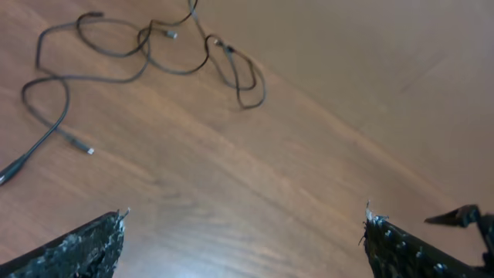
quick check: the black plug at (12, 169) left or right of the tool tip Left.
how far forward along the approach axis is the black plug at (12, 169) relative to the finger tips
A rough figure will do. Approx. 0.19 m.
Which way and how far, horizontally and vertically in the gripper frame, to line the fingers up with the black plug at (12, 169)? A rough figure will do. Left: 0.29 m; down: 0.10 m.
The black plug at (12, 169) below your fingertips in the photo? No.
